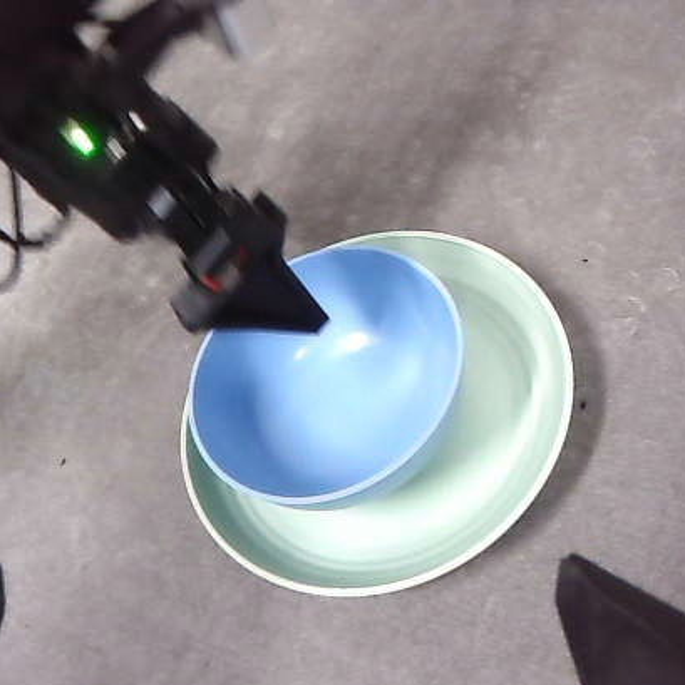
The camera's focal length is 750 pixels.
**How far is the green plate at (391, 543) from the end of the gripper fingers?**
0.243 meters

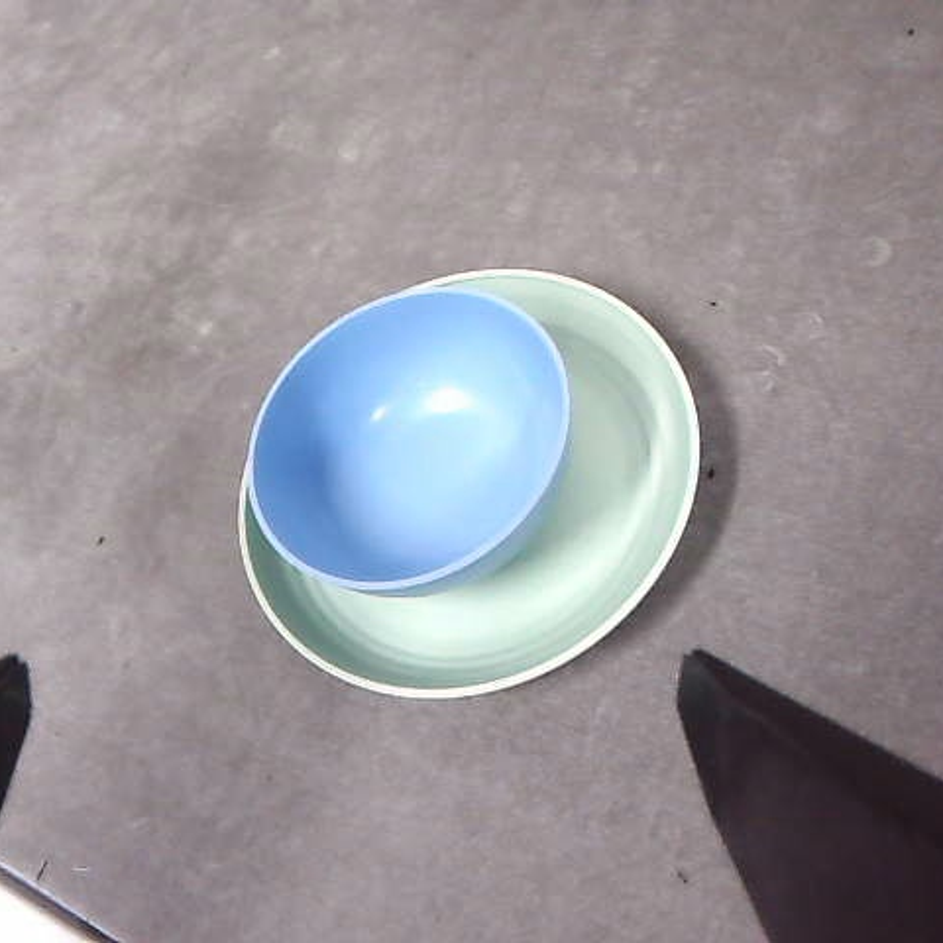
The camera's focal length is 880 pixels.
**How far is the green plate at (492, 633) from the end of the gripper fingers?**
0.243 meters

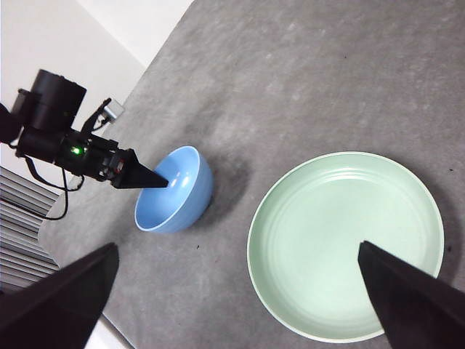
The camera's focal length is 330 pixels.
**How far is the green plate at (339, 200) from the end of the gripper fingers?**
0.277 meters

